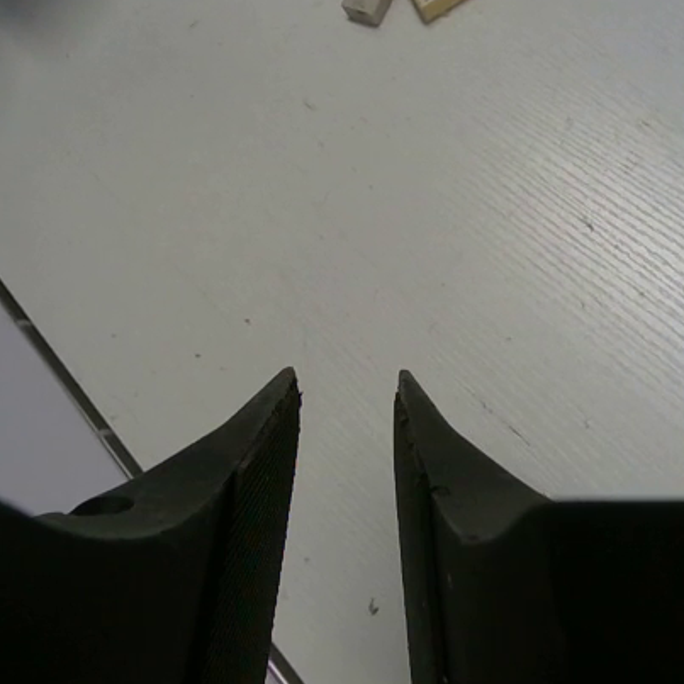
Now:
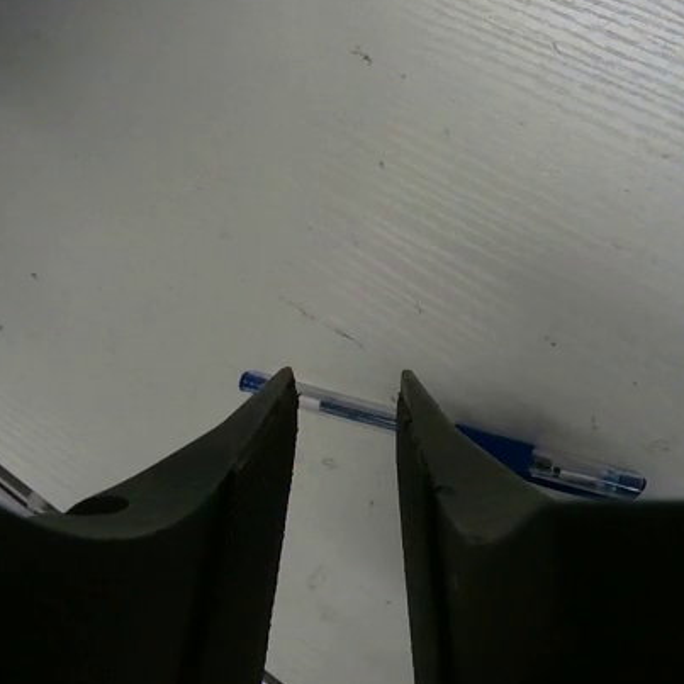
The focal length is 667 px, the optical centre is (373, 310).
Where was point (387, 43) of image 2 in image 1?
[609, 220]
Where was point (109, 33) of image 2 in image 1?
[383, 158]
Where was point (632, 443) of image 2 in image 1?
out of view
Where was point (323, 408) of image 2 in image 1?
hidden
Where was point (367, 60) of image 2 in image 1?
[590, 228]
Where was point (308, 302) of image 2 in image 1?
[490, 398]
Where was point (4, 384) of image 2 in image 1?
[181, 404]
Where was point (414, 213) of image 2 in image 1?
[601, 348]
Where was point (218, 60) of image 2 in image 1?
[467, 199]
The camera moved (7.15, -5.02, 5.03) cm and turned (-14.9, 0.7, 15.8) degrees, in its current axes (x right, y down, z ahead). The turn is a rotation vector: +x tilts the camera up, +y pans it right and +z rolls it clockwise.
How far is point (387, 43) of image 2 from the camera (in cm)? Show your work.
Same point in image 1: (609, 220)
Lens distortion: small
Without the rotation = (609, 220) rotated by (14.9, -0.7, -15.8) degrees = (559, -32)
Parallax in x = 559 - 387 = 172 px
Pixels from centre = 559 - 373 = 186 px
Depth = (focal length · move right - pixels from centre · move ahead) / parallax = (667 · 7.15 - 186 · 5.03) / 172 = (4769.05 - 935.58) / 172 = 3833.47 / 172 = 22.3 cm
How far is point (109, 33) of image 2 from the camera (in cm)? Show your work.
Same point in image 1: (383, 158)
Lens distortion: small
Without the rotation = (383, 158) rotated by (14.9, -0.7, -15.8) degrees = (304, -34)
Parallax in x = 304 - 109 = 195 px
Pixels from centre = 304 - 373 = -69 px
Depth = (focal length · move right - pixels from centre · move ahead) / parallax = (667 · 7.15 - (-69) · 5.03) / 195 = (4769.05 - (-347.07)) / 195 = 5116.12 / 195 = 26.2 cm
